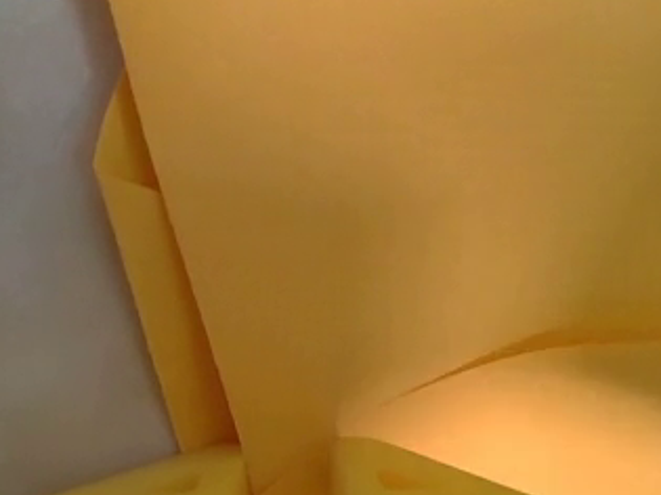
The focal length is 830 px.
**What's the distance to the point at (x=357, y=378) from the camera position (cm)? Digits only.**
9.3

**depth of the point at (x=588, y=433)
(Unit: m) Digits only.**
0.108

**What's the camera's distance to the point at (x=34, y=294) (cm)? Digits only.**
7.2

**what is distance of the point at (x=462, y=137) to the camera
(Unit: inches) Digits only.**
3.3

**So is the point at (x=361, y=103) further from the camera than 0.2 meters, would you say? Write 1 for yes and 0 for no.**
0

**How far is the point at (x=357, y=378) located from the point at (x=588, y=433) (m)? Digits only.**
0.035

